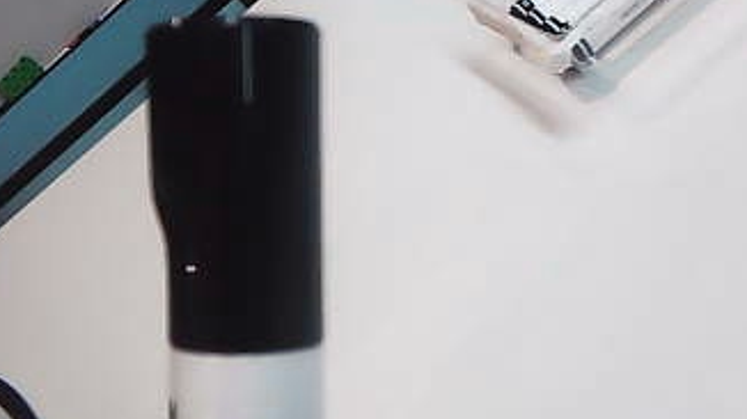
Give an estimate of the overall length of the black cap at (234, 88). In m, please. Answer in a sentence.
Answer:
That's around 0.03 m.
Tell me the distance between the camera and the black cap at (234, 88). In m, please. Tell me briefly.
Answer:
0.10 m from the camera.
